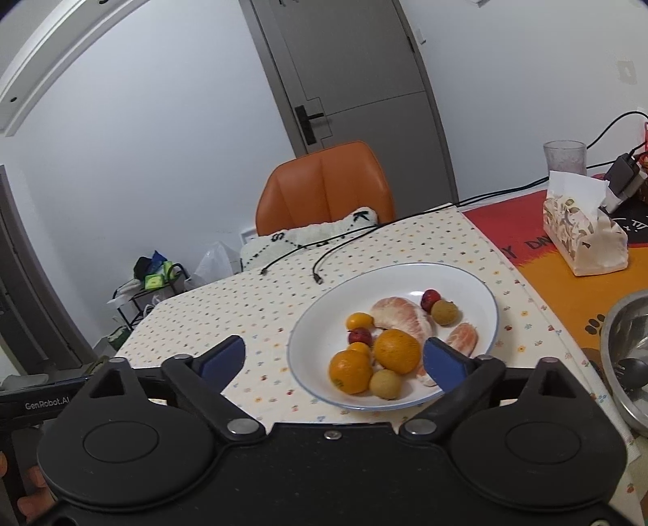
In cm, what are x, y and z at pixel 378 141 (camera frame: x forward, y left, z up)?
(164.2, -26.5, 73.0)

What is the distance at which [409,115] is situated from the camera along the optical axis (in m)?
1.571

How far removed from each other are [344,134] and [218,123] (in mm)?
754

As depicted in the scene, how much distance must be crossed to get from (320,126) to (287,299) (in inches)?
55.70

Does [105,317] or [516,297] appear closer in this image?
[516,297]

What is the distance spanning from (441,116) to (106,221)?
7.854 ft

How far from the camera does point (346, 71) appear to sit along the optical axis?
4.778ft

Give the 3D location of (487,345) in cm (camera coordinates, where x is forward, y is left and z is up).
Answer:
(21.5, -12.3, -6.3)

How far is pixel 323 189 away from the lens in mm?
972

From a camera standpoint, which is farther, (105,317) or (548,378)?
(105,317)

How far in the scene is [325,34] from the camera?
135.1 cm

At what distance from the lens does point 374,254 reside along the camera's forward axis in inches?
19.97

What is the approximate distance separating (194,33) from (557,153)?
1.969 metres

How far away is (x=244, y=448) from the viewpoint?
0.164 ft

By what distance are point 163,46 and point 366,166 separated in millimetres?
1662

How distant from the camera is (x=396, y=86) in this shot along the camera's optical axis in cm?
149.8

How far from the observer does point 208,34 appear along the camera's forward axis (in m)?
1.299

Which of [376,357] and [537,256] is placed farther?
[537,256]

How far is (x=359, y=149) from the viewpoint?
2.860ft

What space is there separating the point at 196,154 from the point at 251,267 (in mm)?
1146

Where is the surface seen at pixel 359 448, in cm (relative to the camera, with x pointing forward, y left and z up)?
(5.1, -0.5, -3.5)

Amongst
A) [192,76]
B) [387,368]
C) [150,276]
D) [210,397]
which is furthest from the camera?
[150,276]

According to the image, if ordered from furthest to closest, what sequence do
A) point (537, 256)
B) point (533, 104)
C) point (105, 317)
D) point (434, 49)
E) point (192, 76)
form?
1. point (105, 317)
2. point (192, 76)
3. point (434, 49)
4. point (533, 104)
5. point (537, 256)
